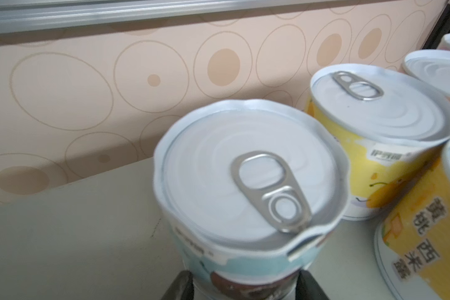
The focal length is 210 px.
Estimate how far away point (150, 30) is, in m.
0.27
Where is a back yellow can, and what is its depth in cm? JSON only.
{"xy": [381, 121], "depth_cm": 10.4}
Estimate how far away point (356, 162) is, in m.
0.10
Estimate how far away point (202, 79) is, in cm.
34.3
